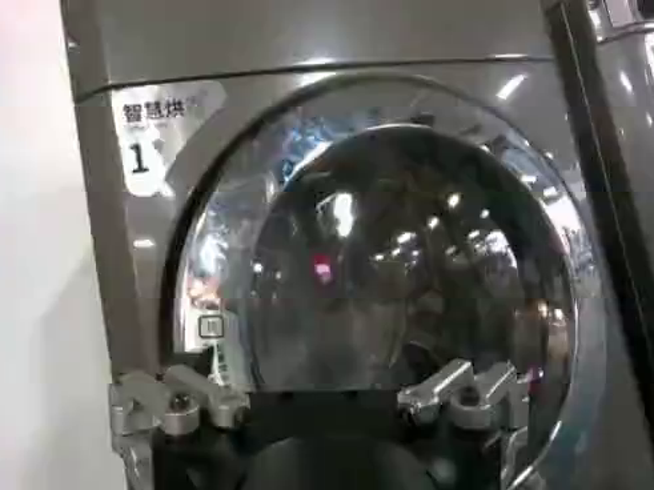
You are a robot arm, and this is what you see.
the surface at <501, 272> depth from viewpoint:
24 inches
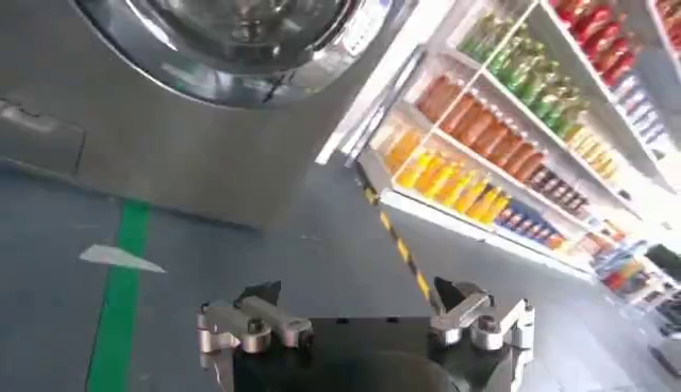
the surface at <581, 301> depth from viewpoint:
104 inches
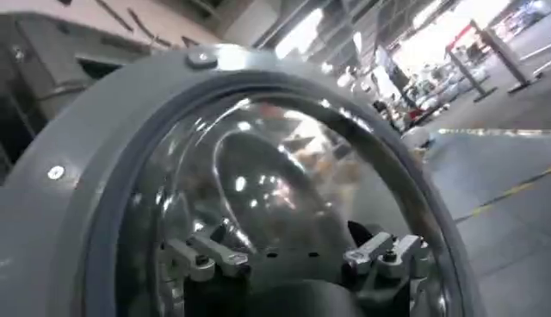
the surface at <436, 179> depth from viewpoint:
91 inches
